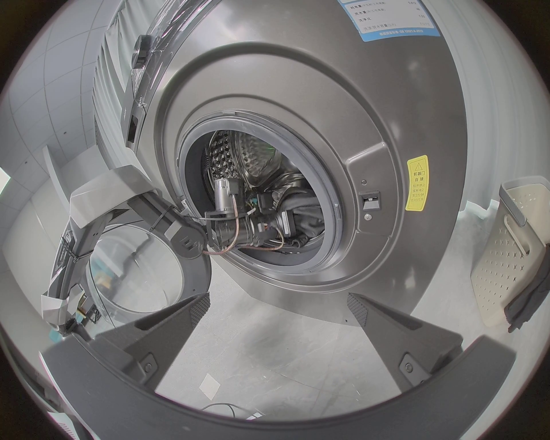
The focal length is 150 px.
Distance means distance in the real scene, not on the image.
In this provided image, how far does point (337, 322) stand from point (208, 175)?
582mm

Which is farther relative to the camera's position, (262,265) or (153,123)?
(262,265)

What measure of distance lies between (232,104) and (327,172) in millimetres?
128

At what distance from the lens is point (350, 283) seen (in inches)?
9.40

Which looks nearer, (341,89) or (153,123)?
(341,89)

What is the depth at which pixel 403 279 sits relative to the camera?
0.569 feet

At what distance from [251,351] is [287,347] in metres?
0.145

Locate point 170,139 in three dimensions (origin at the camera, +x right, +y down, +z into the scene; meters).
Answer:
(-0.192, -0.145, 0.217)

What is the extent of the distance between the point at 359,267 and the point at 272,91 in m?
0.255

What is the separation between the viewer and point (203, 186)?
32.8cm

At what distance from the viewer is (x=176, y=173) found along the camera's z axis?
276mm

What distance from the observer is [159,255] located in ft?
1.039

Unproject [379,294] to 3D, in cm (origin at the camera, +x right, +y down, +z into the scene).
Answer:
(19.3, 13.8, 22.0)

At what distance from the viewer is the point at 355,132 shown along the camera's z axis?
4.14 inches

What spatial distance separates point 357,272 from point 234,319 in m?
0.615

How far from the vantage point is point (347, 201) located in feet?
0.501

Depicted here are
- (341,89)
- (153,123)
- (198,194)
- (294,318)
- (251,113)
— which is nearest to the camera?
(341,89)

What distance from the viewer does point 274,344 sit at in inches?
17.25

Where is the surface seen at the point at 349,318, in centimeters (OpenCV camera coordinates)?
(21.4, 28.3, 34.7)

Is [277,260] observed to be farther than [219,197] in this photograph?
Yes

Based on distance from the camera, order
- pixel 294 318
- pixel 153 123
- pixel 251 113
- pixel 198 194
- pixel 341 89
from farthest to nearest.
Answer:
pixel 294 318 > pixel 198 194 > pixel 153 123 > pixel 251 113 > pixel 341 89

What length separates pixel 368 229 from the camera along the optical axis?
0.525 feet

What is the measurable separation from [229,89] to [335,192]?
0.529 ft
